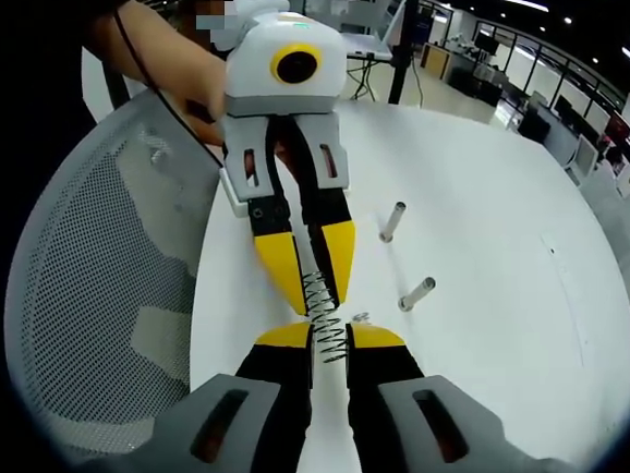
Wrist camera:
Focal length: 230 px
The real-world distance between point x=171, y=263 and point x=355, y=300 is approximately 8.1 inches.
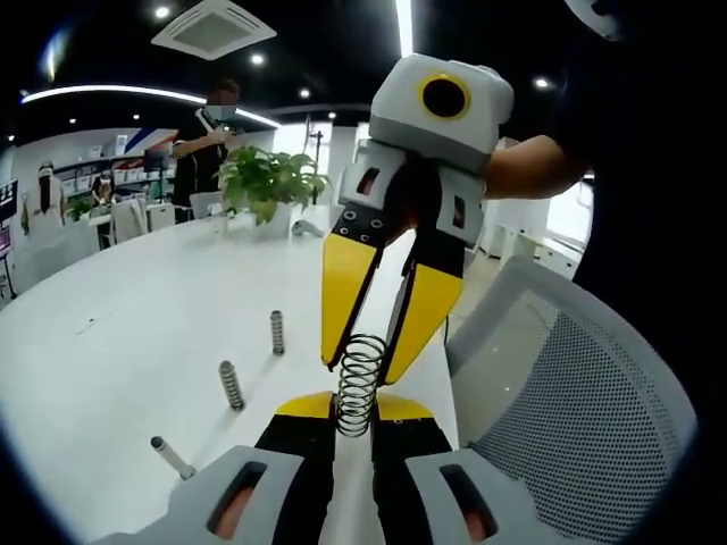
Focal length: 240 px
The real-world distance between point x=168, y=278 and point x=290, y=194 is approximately 19.1 inches.
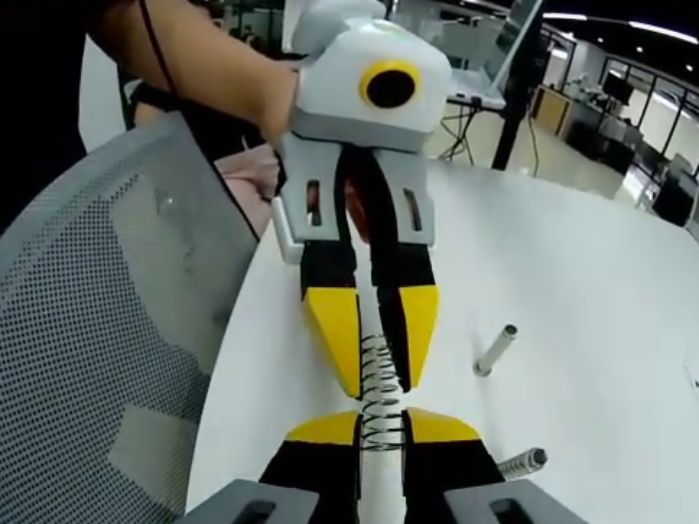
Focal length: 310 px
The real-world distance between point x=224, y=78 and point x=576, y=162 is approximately 179.4 inches.
